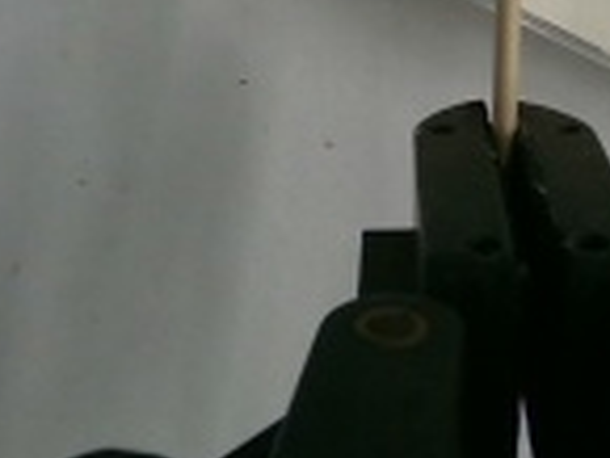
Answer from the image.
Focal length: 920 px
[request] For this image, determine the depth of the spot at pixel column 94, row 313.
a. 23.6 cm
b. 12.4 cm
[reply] b
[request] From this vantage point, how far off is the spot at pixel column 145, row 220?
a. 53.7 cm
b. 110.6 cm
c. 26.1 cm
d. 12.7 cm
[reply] d
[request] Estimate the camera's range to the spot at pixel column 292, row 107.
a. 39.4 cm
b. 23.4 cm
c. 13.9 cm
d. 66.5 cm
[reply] c
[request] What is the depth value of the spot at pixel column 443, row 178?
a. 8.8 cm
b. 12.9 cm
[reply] a
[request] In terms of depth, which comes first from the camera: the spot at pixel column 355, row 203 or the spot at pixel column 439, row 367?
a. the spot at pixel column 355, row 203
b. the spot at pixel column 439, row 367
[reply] b
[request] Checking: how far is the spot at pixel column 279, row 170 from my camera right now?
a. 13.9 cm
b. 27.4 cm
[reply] a
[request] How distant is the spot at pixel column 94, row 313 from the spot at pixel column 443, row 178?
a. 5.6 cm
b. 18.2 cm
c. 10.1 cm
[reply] a
